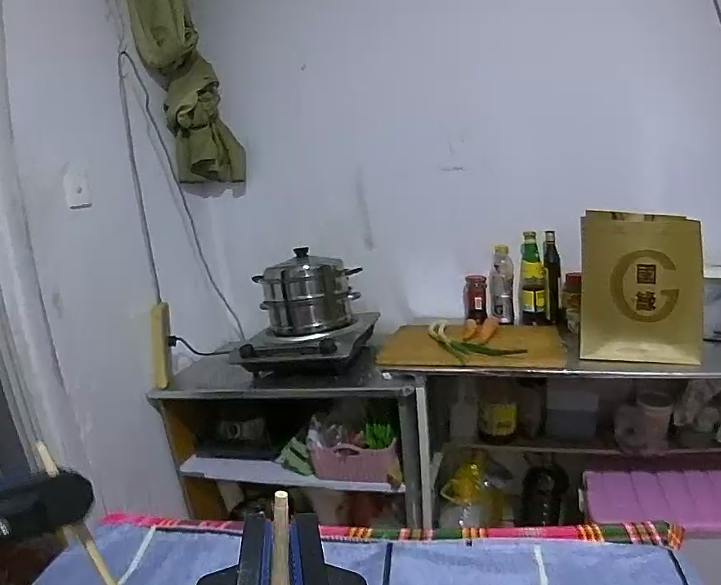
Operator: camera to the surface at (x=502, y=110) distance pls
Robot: 1398 mm
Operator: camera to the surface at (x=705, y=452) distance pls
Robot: 1188 mm
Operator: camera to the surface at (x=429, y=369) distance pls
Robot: 1088 mm
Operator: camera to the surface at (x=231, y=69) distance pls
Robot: 1581 mm
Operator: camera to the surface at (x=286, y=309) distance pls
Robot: 1326 mm
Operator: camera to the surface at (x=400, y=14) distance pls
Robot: 1416 mm
